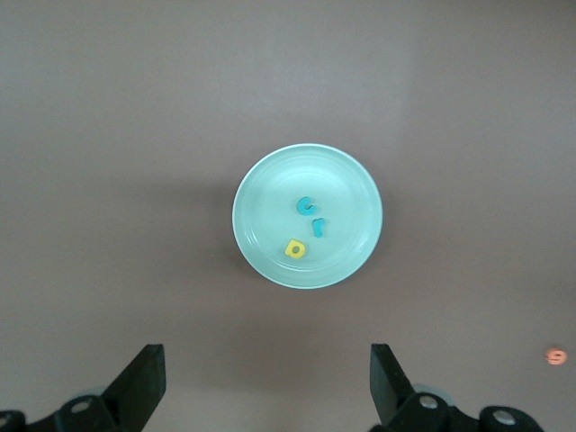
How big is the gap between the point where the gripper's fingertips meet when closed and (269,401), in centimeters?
45.2

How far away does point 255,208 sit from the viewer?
46.9 centimetres

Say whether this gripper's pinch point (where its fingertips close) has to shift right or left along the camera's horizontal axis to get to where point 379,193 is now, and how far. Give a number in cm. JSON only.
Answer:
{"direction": "right", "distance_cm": 13.3}

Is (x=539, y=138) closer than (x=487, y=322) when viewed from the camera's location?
Yes

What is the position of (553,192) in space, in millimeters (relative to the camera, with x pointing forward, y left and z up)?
(491, -374, 40)

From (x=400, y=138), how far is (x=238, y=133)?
216 mm

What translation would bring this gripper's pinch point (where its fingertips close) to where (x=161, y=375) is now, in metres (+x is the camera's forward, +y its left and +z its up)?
(-0.017, 0.044, -0.004)

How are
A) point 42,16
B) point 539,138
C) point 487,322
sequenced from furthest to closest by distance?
point 487,322 > point 539,138 > point 42,16

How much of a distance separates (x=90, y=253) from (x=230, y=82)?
0.30m

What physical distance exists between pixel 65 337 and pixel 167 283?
0.586 feet

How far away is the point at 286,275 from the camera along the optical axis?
48.5 centimetres

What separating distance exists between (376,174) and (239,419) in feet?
1.45

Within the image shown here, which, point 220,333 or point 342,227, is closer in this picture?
point 342,227

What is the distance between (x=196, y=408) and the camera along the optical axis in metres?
0.55

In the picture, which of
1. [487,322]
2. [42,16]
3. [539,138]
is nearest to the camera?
[42,16]

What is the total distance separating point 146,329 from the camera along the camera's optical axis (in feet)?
1.69

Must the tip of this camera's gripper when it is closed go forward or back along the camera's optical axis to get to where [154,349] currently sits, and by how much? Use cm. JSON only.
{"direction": "back", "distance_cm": 2.3}

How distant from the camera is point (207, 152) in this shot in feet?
1.51

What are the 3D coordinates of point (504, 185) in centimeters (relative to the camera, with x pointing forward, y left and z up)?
(48.6, -30.0, 4.8)

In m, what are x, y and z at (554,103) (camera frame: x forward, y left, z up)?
(0.461, -0.352, 0.156)

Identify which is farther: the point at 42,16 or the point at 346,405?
the point at 346,405

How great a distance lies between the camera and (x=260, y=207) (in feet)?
1.55

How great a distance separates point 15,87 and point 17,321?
1.071 ft

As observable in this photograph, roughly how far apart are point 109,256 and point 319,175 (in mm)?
314

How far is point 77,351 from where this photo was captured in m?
0.52

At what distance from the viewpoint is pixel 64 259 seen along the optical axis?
48.5 cm

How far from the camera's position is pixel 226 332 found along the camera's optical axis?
20.52 inches
